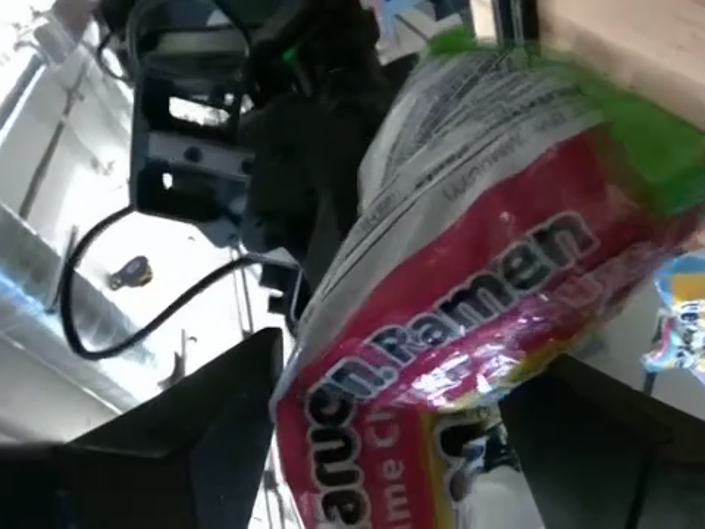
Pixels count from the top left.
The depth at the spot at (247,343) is 93 millimeters.
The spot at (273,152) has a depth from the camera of 156 millimeters.
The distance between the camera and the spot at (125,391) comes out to 3191 millimeters.
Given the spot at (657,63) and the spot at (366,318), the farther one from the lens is the spot at (657,63).
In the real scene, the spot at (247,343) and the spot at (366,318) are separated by 30 millimeters, point to point.
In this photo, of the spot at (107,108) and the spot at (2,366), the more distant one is the spot at (107,108).
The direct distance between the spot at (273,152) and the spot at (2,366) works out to 3249 millimeters.
